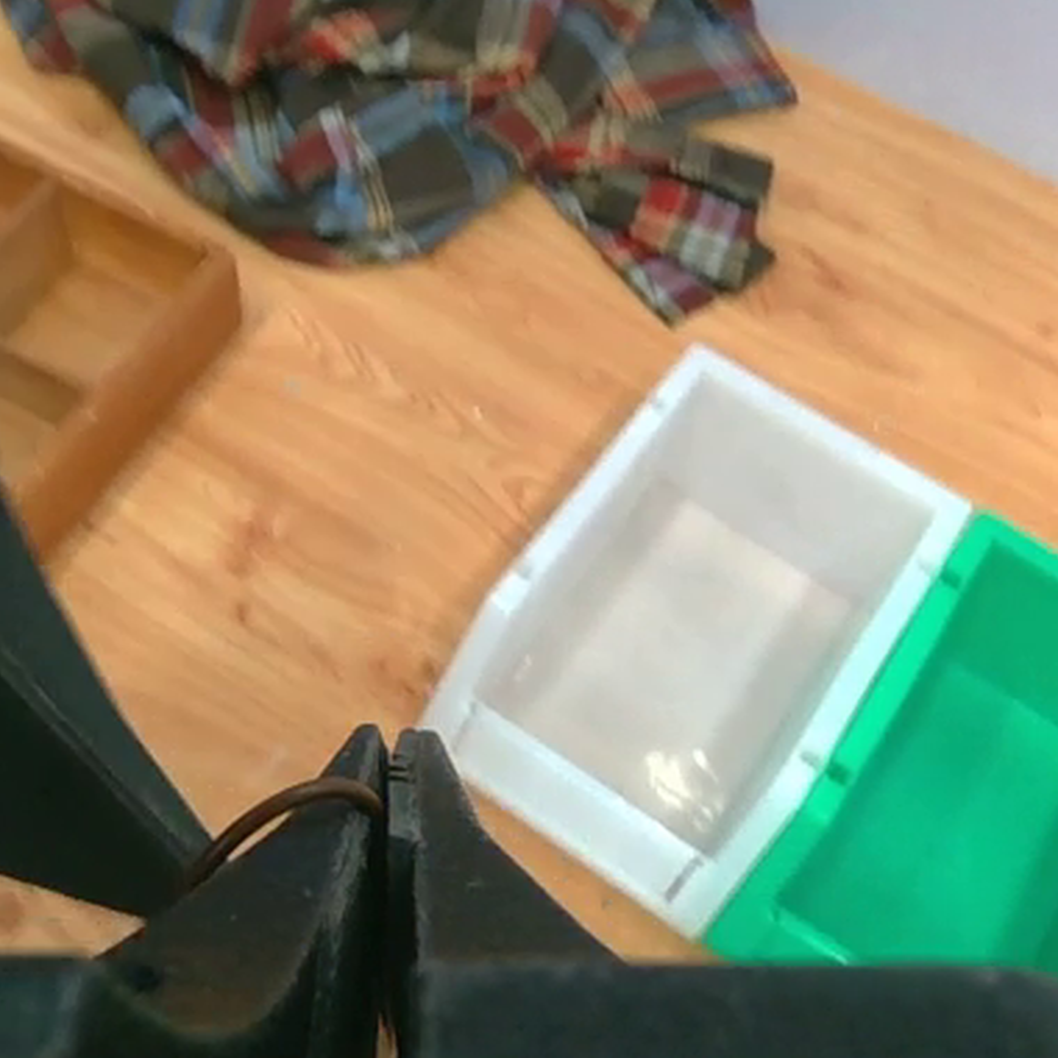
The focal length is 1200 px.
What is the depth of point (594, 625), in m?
0.48
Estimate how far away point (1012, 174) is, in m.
0.62
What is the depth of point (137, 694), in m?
0.46
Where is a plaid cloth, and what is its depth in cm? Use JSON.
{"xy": [346, 82], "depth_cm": 58.2}
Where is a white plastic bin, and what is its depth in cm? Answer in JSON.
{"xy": [689, 622], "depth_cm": 49.0}
